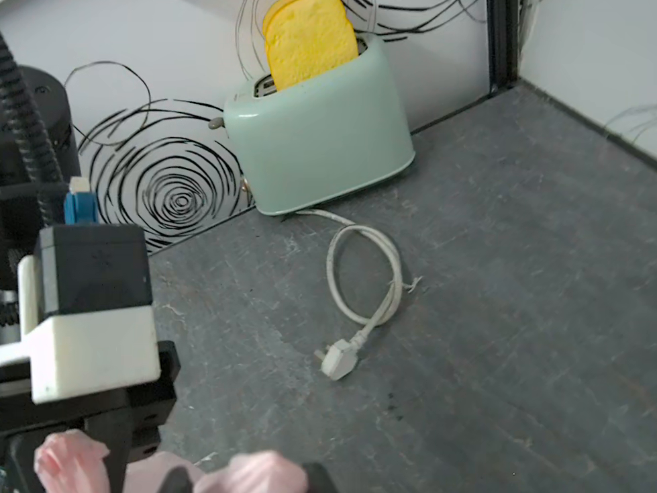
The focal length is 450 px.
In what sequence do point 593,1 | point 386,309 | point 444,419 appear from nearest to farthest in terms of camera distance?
1. point 444,419
2. point 386,309
3. point 593,1

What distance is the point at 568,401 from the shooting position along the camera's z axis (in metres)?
0.416

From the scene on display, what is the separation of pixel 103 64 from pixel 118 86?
0.033 meters

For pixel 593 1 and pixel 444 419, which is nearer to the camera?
pixel 444 419

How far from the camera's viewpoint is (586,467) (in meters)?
0.384

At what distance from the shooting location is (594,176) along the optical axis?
1.853ft

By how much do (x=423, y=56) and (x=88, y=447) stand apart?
68.7 cm

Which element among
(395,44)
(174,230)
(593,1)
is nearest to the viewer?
(593,1)

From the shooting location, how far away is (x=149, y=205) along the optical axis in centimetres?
69.9

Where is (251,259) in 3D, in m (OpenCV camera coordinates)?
(-0.111, 0.016, 0.612)

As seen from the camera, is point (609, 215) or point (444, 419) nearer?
point (444, 419)

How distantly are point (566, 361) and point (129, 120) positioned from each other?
0.583 metres

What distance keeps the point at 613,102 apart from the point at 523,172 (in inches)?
5.54

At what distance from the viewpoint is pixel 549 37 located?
2.230 ft

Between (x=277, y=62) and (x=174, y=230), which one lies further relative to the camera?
(x=174, y=230)

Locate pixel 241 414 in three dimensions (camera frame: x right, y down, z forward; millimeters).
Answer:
(-94, 164, 468)

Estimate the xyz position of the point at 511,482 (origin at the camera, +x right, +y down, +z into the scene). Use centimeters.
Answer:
(13.5, 16.9, 38.6)

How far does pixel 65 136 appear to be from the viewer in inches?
6.84

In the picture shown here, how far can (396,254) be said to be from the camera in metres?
0.548

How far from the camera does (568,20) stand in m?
0.638

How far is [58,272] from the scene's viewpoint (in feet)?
0.358

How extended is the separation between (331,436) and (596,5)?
1.829ft

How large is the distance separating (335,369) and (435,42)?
490mm
